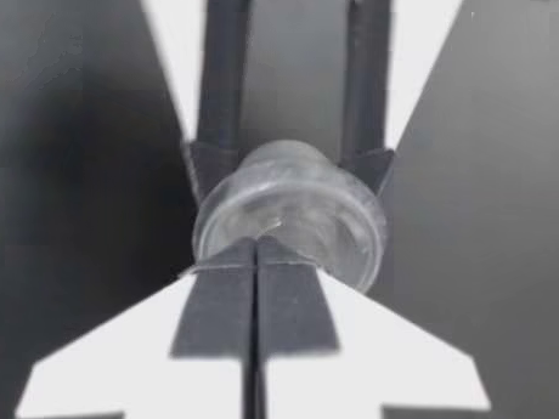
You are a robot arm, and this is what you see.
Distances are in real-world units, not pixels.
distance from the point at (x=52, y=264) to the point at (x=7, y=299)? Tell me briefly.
It's about 1.6 centimeters.

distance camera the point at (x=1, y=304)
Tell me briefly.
I'd estimate 20.3 centimeters.

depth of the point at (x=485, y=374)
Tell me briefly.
Maybe 23.3 centimeters.

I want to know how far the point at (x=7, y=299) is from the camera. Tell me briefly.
20.4 centimeters.

